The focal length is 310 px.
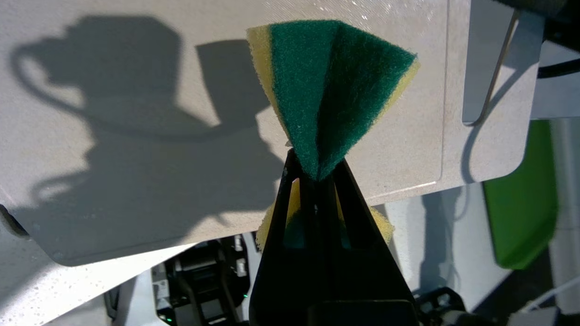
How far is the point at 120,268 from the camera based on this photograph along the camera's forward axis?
0.37 metres

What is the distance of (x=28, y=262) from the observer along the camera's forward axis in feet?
1.08

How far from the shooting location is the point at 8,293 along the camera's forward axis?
0.32 m

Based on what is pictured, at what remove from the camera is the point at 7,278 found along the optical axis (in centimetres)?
32.3
